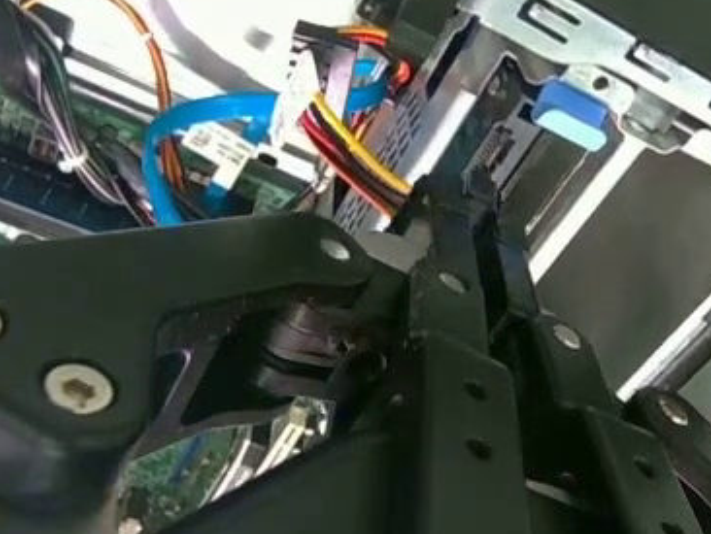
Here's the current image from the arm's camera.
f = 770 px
### how far away is pixel x=504, y=22 from the camera in this shot
about 145mm

### Distance from camera to pixel x=331, y=399 minus distance to pixel x=204, y=333: what is it?
about 21mm

### Need to know the nearer one: pixel x=430, y=65 or pixel x=473, y=307.
pixel x=473, y=307

### Distance of pixel x=560, y=501 from the lens?
about 88mm

